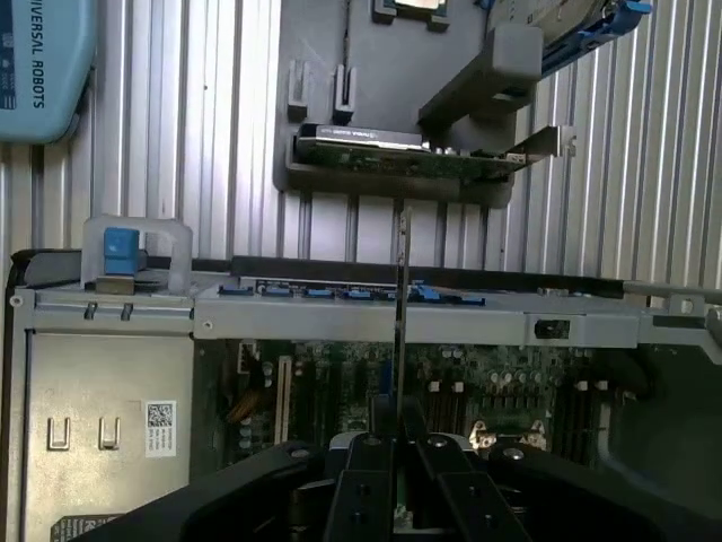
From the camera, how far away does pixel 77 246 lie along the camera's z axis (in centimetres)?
33.3

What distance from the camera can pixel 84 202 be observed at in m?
0.333

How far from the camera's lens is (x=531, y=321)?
22.0 centimetres

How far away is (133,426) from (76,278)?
0.272ft

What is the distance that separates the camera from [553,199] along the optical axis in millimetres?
408

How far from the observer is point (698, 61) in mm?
431

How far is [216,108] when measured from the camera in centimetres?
34.9

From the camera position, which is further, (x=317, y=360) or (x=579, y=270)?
(x=579, y=270)

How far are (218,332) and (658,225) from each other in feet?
1.416

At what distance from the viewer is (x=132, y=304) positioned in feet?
0.619

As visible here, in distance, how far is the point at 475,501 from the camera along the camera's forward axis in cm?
8.0

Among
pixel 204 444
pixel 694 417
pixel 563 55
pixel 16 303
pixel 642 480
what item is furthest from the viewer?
pixel 642 480

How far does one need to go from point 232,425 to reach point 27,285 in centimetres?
19.4

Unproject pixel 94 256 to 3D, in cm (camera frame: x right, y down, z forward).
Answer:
(-12.6, -0.9, 20.9)

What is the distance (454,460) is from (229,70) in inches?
13.64

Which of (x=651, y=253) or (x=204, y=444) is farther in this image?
(x=651, y=253)

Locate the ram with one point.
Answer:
(403, 316)

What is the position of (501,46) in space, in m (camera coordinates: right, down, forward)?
(0.076, -0.124, 0.238)
